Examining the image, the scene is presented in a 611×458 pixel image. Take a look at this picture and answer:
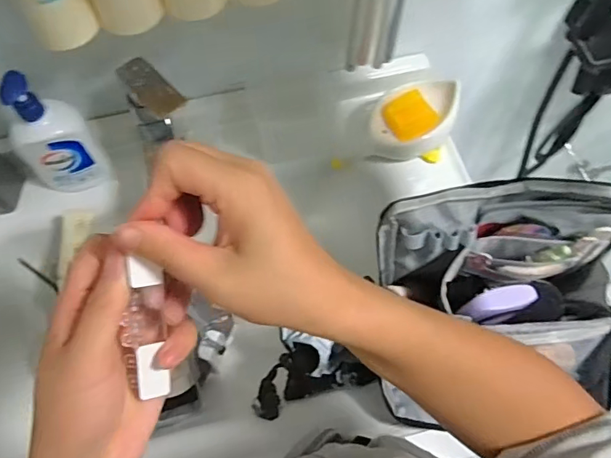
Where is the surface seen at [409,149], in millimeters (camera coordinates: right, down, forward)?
(144, -110, 679)

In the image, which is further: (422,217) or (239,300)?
(422,217)

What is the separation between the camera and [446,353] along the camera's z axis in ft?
0.865

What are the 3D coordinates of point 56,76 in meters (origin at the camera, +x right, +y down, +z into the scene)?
(-0.305, -0.187, 0.577)

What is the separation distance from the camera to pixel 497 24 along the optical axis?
78.1cm

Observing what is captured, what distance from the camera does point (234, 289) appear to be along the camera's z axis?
22.0 cm

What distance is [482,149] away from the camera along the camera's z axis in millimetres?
1100

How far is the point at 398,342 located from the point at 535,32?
73.1 cm

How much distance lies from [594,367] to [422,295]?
186 millimetres

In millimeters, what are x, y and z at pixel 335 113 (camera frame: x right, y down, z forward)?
(41, -159, 671)

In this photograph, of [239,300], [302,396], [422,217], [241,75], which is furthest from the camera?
[241,75]

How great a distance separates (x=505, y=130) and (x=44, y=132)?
88.0cm

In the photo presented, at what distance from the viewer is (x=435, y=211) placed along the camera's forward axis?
1.519ft

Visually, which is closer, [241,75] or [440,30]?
[241,75]

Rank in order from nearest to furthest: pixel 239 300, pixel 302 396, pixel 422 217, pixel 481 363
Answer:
pixel 239 300 → pixel 481 363 → pixel 422 217 → pixel 302 396

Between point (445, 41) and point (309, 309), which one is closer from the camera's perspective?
point (309, 309)

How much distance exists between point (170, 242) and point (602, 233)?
427 millimetres

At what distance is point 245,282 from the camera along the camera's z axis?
219 mm

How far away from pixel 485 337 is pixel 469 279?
11.40 inches

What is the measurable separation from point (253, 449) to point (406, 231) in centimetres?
28.5

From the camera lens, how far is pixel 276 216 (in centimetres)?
21.7

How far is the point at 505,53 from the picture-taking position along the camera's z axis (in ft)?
2.752

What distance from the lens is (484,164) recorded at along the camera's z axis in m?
1.138
